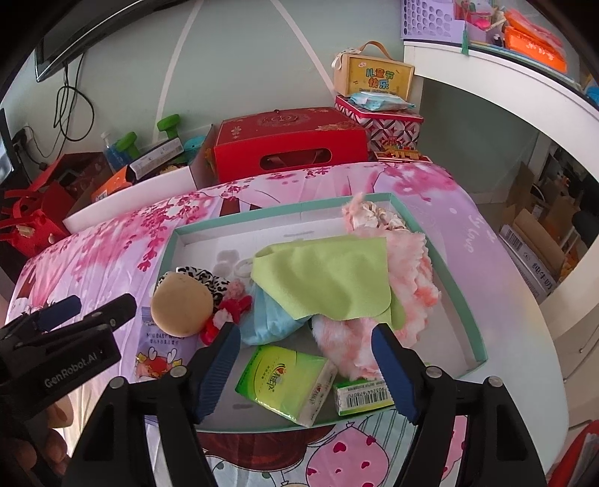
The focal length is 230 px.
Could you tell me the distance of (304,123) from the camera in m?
0.46

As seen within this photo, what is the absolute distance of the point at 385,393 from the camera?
11.9 cm

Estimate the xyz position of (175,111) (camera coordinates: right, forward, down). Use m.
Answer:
(-0.381, 0.496, -0.455)

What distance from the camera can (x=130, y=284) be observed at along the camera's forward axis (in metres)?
0.25

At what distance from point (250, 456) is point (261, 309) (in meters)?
0.12

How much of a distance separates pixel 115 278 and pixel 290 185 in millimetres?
308

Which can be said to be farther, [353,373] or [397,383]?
[353,373]

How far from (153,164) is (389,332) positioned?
1.729 ft

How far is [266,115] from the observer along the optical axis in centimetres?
53.3

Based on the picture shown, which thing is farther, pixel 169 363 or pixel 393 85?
pixel 393 85

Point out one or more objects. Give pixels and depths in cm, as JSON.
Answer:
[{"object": "smaller barcoded pack", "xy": [363, 395], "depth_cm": 12.0}, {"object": "green cloth", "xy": [330, 277], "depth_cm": 15.6}, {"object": "green tissue pack", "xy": [288, 382], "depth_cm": 13.5}, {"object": "tan round puff", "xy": [182, 304], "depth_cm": 15.4}, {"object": "blue cloth", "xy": [270, 318], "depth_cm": 16.2}, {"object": "fluffy pink cloth", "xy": [412, 285], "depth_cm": 15.5}]

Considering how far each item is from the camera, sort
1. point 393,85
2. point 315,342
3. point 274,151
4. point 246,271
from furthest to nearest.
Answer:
point 393,85 → point 274,151 → point 246,271 → point 315,342

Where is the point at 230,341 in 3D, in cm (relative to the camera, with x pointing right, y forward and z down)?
(-3.4, 9.9, 3.6)

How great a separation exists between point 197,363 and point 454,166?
118.0cm

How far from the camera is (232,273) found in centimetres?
24.8

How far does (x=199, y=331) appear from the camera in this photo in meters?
0.16

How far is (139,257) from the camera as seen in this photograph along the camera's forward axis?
10.82 inches

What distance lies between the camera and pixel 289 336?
0.643 ft
